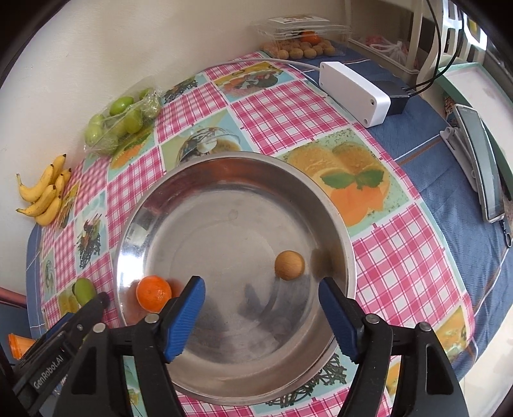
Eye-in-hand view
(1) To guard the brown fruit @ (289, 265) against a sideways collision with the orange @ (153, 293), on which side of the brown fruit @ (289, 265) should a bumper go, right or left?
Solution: left
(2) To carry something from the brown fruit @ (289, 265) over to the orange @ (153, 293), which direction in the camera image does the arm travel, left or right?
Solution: left
